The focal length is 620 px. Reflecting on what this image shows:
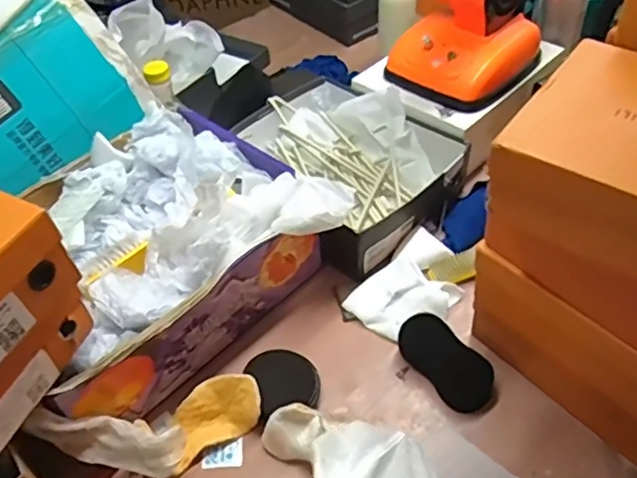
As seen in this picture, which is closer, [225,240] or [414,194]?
[225,240]

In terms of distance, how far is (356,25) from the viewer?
1242mm

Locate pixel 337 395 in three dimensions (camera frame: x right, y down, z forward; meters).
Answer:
(0.023, 0.188, 0.743)

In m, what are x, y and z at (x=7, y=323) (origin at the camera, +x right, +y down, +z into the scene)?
(-0.258, 0.070, 0.513)

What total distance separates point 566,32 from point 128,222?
2.552 ft

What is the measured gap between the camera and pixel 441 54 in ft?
3.071

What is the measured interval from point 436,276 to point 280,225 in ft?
0.798

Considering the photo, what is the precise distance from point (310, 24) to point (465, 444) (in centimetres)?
100.1

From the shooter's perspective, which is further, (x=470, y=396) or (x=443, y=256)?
(x=443, y=256)

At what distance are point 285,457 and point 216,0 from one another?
89.43 inches

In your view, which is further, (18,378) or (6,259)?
(18,378)

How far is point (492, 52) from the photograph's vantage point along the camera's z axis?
3.130ft

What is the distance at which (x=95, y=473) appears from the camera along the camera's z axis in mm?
686

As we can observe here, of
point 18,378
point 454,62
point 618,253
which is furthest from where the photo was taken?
point 454,62

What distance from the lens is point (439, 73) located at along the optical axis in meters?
0.942

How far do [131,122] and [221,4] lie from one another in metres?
1.874

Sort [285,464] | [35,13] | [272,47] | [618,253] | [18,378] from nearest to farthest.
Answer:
[618,253]
[18,378]
[285,464]
[35,13]
[272,47]

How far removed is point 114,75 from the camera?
2.827 feet

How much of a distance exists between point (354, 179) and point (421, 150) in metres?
0.115

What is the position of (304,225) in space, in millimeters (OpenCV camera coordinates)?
(-17, -17, 734)

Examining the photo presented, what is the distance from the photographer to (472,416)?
71.0cm

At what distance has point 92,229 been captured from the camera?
0.804 meters

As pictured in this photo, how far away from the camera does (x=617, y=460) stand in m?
0.674
